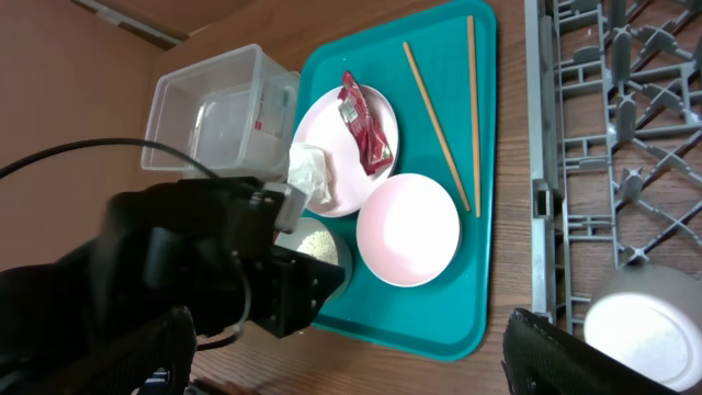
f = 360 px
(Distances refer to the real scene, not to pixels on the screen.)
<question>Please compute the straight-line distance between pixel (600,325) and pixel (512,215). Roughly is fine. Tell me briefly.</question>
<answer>I'd say 6 in.</answer>
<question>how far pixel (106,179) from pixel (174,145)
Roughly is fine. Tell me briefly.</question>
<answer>Looks like 13 in.</answer>
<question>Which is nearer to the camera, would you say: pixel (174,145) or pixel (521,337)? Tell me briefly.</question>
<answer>I'd say pixel (521,337).</answer>
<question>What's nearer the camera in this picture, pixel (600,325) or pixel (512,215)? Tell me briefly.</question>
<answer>Looks like pixel (600,325).</answer>
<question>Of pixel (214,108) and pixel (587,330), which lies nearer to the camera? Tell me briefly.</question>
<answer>Closer: pixel (587,330)</answer>
